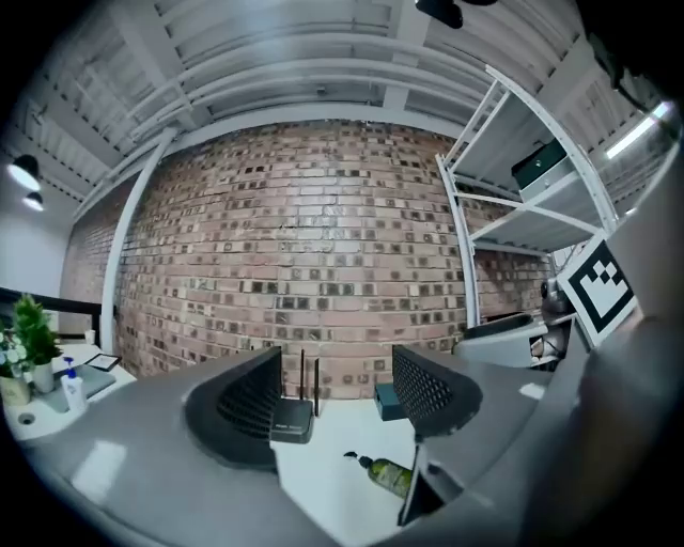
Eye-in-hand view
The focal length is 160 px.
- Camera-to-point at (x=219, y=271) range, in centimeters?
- approximately 64.4 centimeters
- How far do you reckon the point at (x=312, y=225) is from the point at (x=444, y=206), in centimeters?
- approximately 69.4 centimeters
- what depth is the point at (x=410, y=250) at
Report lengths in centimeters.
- approximately 68.7 centimeters
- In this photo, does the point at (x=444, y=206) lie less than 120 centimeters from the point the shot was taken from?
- yes
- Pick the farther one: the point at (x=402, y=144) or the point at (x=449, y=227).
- the point at (x=402, y=144)
